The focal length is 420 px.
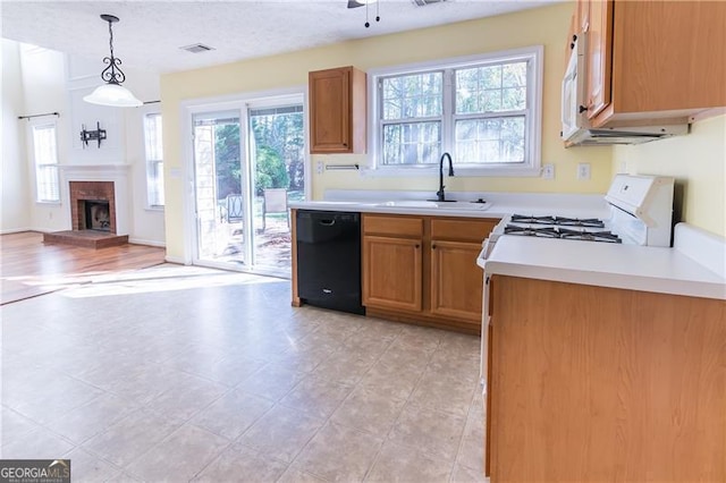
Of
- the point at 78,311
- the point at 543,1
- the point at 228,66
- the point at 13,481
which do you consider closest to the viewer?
the point at 13,481

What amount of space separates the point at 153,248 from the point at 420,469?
238 inches

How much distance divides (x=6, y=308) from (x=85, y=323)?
38.6 inches

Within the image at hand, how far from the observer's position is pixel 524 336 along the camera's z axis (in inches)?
53.4

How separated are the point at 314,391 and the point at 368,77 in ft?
9.31

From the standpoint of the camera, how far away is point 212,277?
189 inches

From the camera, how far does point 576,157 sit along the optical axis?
3.19 m

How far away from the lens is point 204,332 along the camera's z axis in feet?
10.3

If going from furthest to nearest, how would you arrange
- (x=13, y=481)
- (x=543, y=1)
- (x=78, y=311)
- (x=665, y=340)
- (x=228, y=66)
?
(x=228, y=66) → (x=78, y=311) → (x=543, y=1) → (x=13, y=481) → (x=665, y=340)

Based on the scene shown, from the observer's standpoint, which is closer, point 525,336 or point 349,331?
point 525,336

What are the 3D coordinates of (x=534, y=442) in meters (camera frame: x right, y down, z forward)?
(0.57, 0.66, 1.38)

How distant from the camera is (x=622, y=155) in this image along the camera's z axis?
272 cm

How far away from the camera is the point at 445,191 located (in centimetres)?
364

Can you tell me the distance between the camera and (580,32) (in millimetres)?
1992

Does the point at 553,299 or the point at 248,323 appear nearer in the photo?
the point at 553,299

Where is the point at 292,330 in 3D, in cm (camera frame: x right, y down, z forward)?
(-54, 68, 320)

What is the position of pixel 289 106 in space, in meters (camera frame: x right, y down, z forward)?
(-0.78, -1.45, 4.49)

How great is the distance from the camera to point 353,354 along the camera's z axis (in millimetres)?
2762

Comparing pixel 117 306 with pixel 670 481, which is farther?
pixel 117 306

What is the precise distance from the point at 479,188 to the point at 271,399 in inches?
92.5

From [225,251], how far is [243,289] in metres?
1.17

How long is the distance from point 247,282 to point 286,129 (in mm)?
1713

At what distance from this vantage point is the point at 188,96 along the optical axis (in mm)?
5051
